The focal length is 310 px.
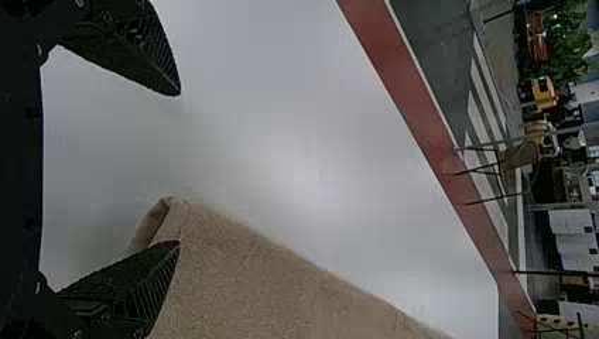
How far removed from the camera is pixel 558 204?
283.36 inches

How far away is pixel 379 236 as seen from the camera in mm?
474

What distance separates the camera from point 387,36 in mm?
2674

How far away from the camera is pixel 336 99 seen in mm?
446

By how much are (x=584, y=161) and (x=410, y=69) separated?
22.855 ft

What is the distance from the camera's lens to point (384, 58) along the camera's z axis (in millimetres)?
2545

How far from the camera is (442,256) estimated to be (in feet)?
2.152

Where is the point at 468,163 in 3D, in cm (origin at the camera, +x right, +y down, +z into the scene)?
(214.2, -6.5, 386.6)

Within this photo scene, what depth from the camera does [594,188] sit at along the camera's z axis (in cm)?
689.5

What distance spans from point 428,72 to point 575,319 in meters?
5.418

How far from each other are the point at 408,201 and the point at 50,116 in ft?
1.752

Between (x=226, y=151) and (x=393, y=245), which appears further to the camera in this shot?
(x=393, y=245)

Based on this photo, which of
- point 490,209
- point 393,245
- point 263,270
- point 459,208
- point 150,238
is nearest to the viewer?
point 150,238

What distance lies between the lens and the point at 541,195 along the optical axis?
741.4 cm

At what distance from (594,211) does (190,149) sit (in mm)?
9420

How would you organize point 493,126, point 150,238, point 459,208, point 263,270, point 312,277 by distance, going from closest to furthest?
point 150,238 → point 263,270 → point 312,277 → point 459,208 → point 493,126

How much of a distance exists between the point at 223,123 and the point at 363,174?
0.250 meters

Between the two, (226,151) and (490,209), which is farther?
(490,209)

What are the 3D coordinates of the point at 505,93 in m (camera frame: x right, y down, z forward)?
(4.418, -1.600, 6.522)

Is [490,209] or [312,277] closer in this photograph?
[312,277]

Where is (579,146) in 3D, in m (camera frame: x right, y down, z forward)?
(6.650, -0.523, 7.188)

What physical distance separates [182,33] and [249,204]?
6.73 inches

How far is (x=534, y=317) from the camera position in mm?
5374
